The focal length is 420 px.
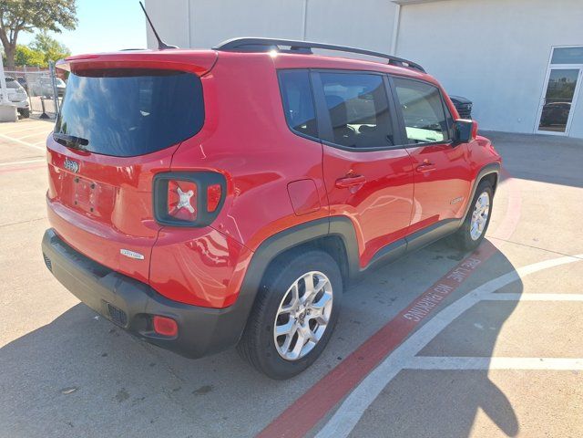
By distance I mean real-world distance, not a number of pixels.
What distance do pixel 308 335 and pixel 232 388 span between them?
0.55 meters

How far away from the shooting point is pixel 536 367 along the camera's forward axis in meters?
2.84

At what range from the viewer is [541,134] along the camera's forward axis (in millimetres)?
15477

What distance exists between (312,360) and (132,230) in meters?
1.41

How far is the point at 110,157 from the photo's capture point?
7.21 feet

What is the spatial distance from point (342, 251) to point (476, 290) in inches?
71.6

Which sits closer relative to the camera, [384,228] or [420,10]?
[384,228]

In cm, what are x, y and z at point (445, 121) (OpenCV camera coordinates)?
(144, -90, 393)

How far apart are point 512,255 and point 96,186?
439cm

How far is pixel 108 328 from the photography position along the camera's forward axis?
306cm

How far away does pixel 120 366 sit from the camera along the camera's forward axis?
2.68 m

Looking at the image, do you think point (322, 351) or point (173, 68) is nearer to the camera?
point (173, 68)

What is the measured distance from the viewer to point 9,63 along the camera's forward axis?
39.8 meters

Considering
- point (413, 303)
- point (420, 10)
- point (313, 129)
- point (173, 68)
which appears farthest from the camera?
point (420, 10)

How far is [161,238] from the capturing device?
203 cm

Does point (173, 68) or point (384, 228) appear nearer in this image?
point (173, 68)

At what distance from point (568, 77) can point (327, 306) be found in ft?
53.0

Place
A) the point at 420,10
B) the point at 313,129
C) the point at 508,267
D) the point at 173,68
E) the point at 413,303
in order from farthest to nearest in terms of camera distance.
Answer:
the point at 420,10
the point at 508,267
the point at 413,303
the point at 313,129
the point at 173,68

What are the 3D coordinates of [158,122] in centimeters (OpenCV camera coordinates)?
(-66, -47, 209)

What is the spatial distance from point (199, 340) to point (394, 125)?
2104mm

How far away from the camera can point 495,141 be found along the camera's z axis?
14180mm

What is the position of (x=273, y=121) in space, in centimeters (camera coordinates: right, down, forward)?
(-10, -52, 227)

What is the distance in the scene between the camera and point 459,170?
3.96 meters
